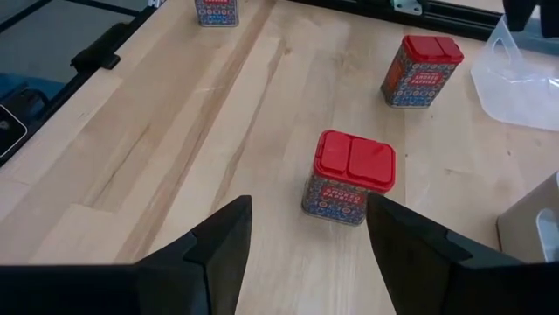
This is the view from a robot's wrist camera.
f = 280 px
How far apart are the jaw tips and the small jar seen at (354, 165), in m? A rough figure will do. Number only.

0.13

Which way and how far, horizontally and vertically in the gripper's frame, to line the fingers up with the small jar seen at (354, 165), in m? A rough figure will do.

right 0.05, down 0.03

